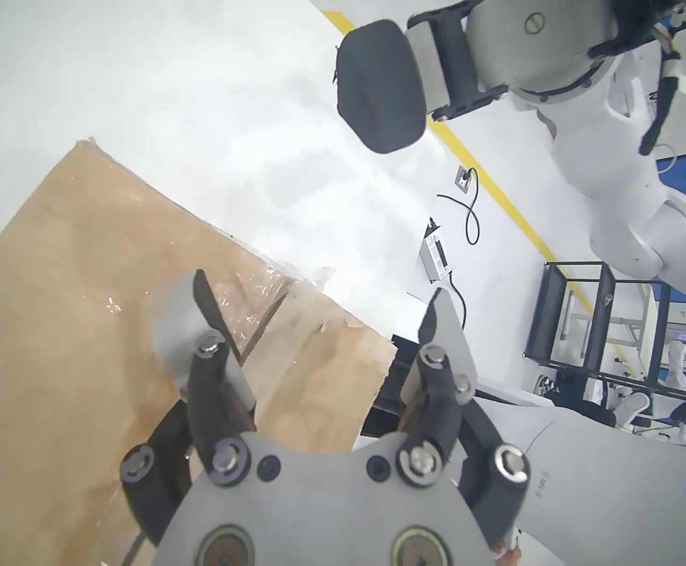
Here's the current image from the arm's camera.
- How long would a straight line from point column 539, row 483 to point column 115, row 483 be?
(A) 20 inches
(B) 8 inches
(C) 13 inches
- (A) 20 inches
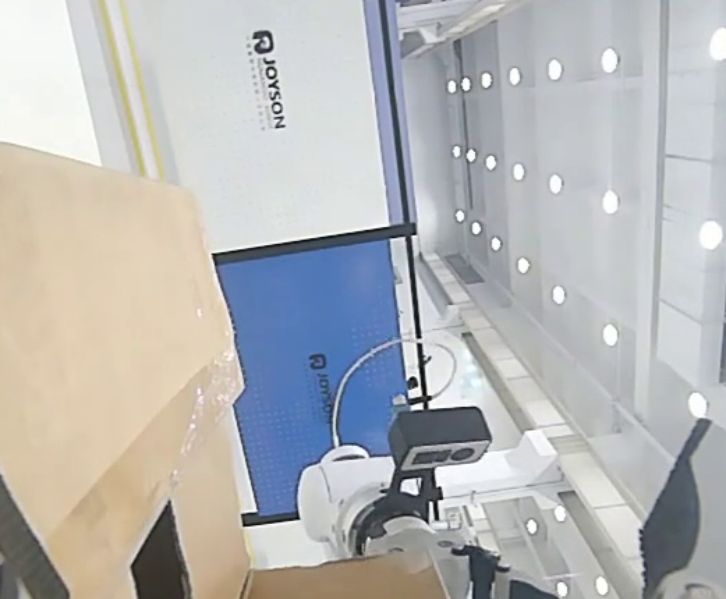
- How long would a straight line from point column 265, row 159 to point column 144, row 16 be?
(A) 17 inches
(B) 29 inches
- (B) 29 inches
